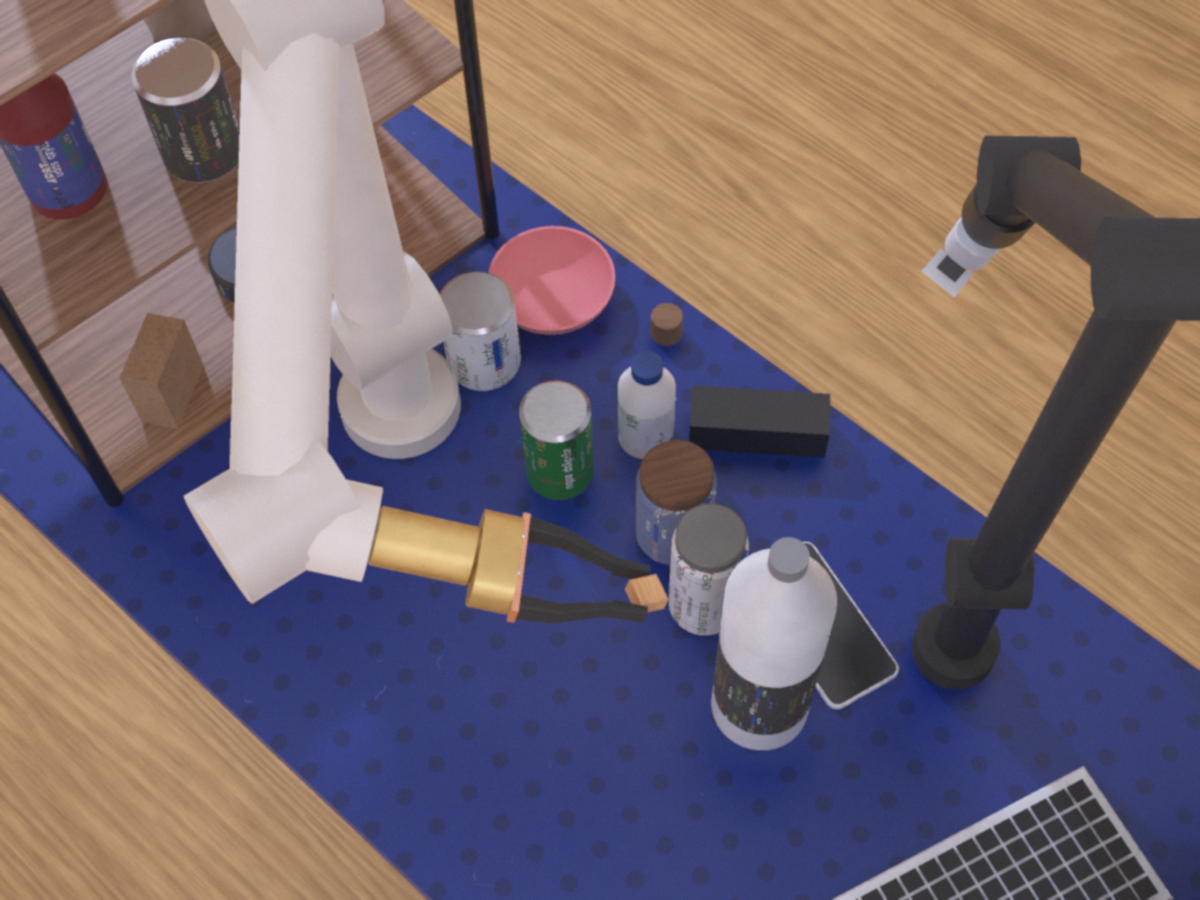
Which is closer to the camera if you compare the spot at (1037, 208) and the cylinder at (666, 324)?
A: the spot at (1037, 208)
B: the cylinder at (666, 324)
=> A
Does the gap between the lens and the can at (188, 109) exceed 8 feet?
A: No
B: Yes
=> A
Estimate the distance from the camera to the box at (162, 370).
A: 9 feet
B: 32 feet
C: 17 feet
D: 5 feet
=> D
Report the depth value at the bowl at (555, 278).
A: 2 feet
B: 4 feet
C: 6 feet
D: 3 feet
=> C
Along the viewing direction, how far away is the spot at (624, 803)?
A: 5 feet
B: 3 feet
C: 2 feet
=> A
